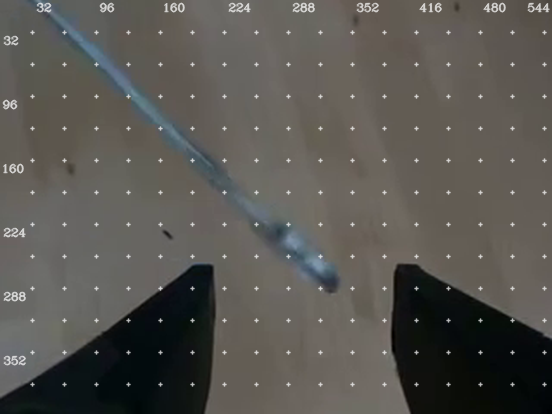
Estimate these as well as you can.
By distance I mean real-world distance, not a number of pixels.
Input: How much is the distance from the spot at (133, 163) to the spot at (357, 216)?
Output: Approx. 11.3 cm
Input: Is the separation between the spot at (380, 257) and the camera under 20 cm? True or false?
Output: False
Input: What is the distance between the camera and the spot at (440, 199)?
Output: Approx. 30.1 cm
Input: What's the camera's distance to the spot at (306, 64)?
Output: Approx. 29.6 cm
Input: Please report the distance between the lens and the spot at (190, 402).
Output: Approx. 8.6 cm
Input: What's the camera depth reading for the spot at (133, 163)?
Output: Approx. 25.4 cm
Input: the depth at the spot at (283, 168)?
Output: Approx. 27.6 cm
